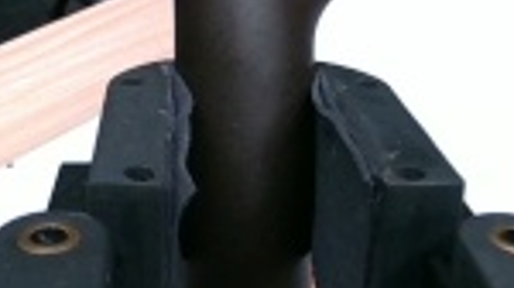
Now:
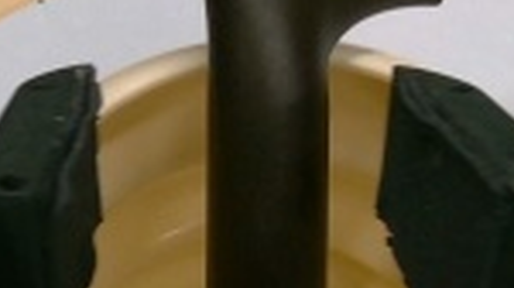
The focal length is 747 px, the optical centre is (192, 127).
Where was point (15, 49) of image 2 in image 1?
out of view
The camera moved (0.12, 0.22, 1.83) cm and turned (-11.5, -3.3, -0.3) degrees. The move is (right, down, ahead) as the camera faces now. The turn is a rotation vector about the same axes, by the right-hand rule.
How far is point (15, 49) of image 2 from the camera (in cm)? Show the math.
In image 1: out of view, so can't triangulate
Depth by eye ≈ 25.9 cm
